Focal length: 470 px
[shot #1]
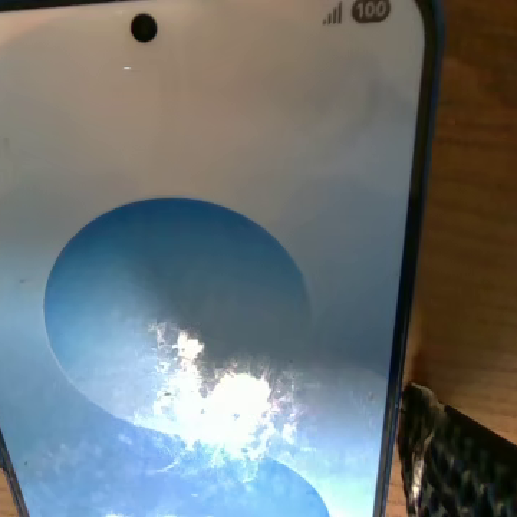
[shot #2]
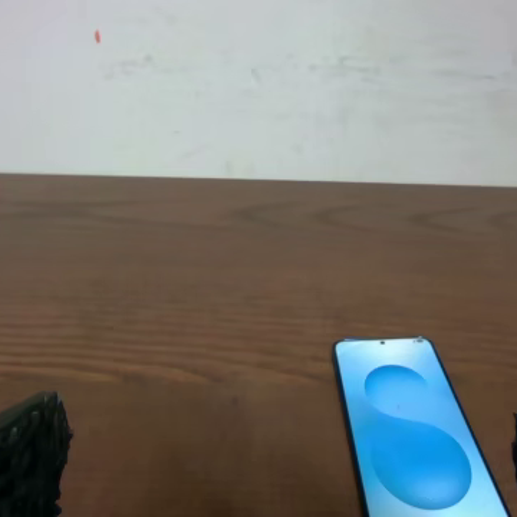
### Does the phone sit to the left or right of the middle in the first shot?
left

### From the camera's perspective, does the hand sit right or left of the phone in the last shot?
left

